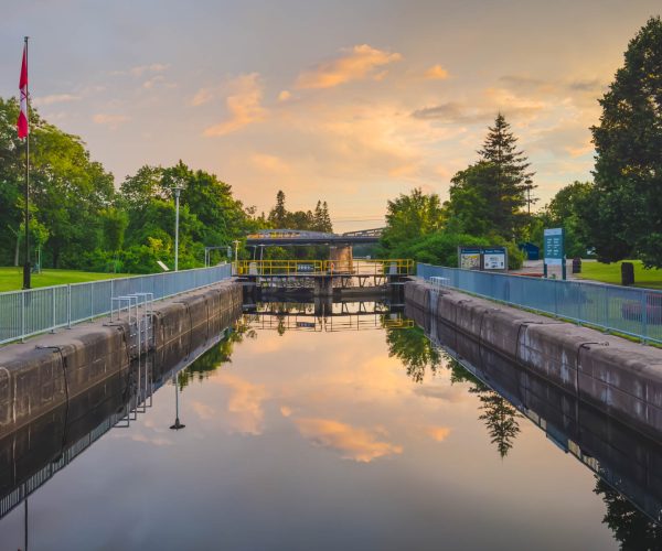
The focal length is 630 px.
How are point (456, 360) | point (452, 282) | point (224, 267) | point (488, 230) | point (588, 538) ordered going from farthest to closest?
point (488, 230)
point (224, 267)
point (452, 282)
point (456, 360)
point (588, 538)

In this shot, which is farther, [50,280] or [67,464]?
[50,280]

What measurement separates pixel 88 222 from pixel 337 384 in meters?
56.0

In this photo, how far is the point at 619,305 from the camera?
45.7ft

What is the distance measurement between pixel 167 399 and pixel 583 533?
9924mm

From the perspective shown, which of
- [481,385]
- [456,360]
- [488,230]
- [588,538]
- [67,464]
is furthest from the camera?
[488,230]

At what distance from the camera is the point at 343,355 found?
22.1 meters

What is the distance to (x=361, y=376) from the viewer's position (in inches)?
709

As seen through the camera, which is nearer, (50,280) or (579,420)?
(579,420)

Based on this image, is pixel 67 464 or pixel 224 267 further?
pixel 224 267

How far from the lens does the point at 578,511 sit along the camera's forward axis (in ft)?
27.0

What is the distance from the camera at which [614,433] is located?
11.2 m

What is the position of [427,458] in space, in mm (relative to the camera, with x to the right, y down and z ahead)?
(1586, 3019, 10375)

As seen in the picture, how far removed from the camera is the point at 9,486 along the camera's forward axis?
29.1ft

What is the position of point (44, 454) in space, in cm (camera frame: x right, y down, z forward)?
(-466, 292, 1028)

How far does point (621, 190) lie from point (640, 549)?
2461 cm

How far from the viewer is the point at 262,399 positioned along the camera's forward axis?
48.5ft

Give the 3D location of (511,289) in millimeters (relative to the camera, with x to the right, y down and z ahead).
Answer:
(6468, 495, 22641)

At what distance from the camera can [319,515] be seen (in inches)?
317

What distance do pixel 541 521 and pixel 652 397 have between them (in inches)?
148

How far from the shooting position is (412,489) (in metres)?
9.02

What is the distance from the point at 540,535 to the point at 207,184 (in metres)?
64.1

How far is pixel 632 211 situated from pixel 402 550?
25.3 meters
